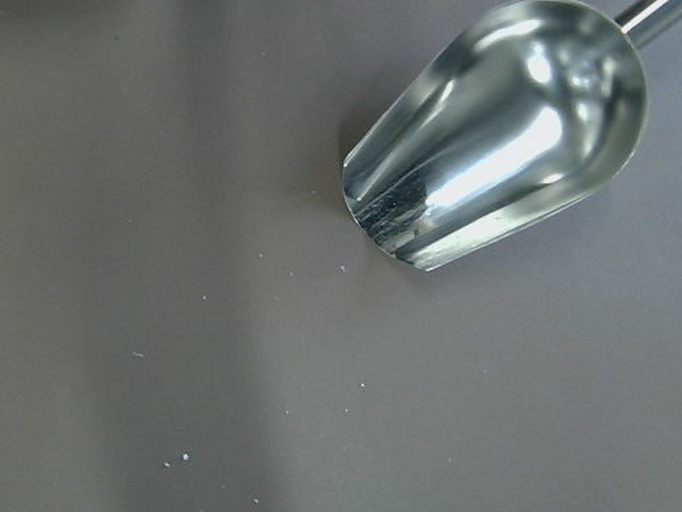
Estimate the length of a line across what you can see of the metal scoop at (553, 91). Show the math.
Physical size ≈ 9.6 cm
Opposite edges: (488, 12), (620, 171)
Apparent size = √((620 − 488)² + (171 − 12)²) = 207 px
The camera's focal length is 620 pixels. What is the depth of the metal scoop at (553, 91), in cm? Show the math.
Distance = focal length × physical size ÷ apparent size = 620 × 9.6 ÷ 207 = 28.8 cm
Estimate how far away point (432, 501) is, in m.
0.33
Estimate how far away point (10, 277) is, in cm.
32.9
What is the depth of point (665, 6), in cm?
27.7
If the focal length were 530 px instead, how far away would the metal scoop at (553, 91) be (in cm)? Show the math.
Distance = focal length × physical size ÷ apparent size = 530 × 9.6 ÷ 207 = 24.6 cm
